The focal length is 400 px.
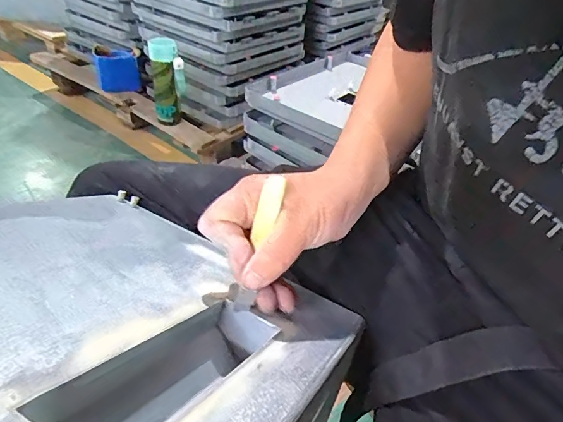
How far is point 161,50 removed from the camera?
111.4 centimetres

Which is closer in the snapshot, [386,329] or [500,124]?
[500,124]

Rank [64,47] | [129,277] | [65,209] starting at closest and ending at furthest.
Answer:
[129,277]
[65,209]
[64,47]

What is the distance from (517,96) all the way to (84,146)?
4.647 feet

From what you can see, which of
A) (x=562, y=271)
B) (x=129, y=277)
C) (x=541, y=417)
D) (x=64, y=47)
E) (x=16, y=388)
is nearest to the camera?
(x=16, y=388)

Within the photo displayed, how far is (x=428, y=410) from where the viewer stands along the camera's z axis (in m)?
0.265

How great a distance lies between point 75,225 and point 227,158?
0.823 metres

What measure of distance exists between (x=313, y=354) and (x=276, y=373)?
38 mm

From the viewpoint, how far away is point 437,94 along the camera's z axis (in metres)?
0.261

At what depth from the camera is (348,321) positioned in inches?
12.95

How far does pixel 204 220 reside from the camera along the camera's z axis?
29.1 cm

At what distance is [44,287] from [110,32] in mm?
1434

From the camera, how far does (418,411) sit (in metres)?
0.268

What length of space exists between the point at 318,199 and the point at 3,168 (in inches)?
52.10

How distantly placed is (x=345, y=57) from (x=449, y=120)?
36.29 inches

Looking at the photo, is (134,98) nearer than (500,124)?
No

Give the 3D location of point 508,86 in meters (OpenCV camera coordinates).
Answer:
(0.123, -0.068, 0.209)

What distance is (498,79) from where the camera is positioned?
21.1cm

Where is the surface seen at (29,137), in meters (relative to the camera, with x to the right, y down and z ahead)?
(-0.819, -0.240, 1.359)

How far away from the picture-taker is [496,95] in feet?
0.696

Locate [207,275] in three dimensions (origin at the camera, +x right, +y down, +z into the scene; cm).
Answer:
(-6.0, 5.3, 33.2)

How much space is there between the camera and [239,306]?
11.83 inches

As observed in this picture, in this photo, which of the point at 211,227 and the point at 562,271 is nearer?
the point at 562,271
